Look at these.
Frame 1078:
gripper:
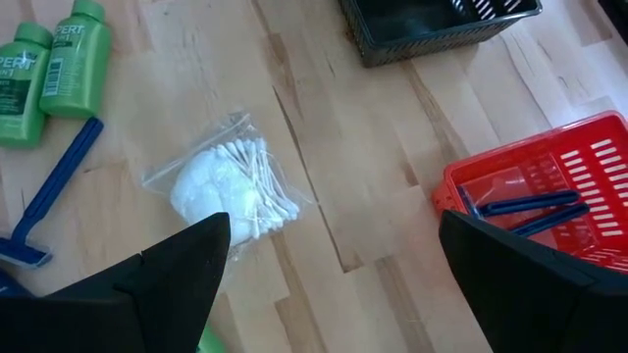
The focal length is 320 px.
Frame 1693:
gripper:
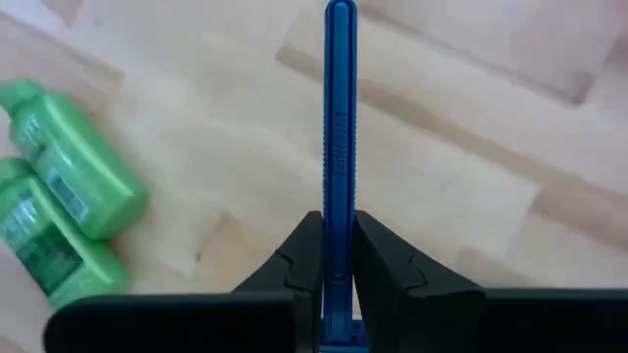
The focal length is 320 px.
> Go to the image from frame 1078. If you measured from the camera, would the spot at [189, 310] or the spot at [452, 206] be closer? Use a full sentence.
The spot at [189, 310] and the spot at [452, 206] differ in depth, and the closer of them is the spot at [189, 310].
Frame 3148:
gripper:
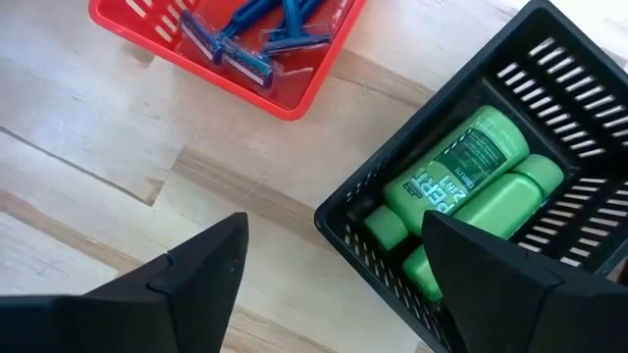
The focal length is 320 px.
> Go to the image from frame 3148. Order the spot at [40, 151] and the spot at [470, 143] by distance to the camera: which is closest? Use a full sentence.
Comparing the spot at [40, 151] and the spot at [470, 143], the smaller distance from the camera belongs to the spot at [470, 143].
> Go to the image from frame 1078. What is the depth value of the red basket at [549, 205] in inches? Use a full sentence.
The distance between the camera and the red basket at [549, 205] comes out to 10.4 inches.
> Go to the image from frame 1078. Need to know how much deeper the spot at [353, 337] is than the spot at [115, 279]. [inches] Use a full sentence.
The spot at [353, 337] is farther from the camera than the spot at [115, 279] by 6.8 inches.
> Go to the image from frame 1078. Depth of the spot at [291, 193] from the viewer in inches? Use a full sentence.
The image puts the spot at [291, 193] at a depth of 10.1 inches.
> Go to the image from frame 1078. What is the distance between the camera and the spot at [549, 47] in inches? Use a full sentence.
In camera coordinates, the spot at [549, 47] has a depth of 12.5 inches.
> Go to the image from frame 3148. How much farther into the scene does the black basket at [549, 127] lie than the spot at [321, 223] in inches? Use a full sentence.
From the camera, the black basket at [549, 127] is more distant than the spot at [321, 223] by 2.0 inches.
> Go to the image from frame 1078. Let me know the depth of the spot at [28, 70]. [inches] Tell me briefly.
The spot at [28, 70] is at a depth of 9.3 inches.
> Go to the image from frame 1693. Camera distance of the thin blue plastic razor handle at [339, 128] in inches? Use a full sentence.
The z-distance from the camera to the thin blue plastic razor handle at [339, 128] is 3.7 inches.
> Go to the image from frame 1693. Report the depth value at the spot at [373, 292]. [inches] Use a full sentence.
As far as I can tell, the spot at [373, 292] is 3.3 inches from the camera.
